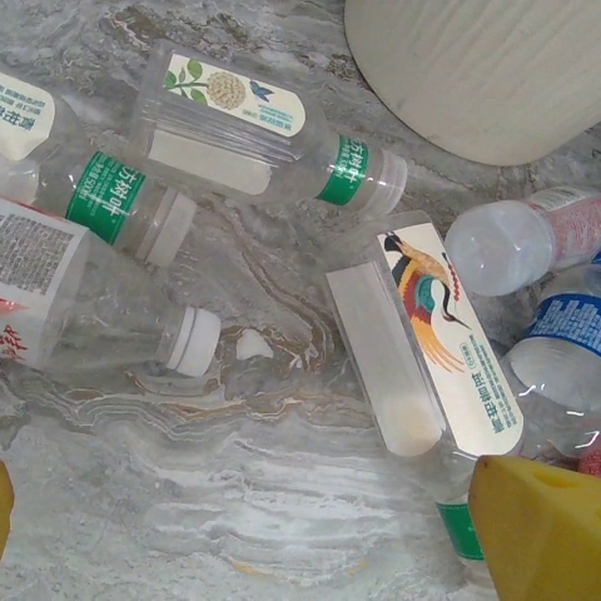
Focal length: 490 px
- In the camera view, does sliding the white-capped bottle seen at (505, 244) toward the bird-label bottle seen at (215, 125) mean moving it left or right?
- Left
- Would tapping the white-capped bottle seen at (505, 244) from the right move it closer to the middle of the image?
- Yes
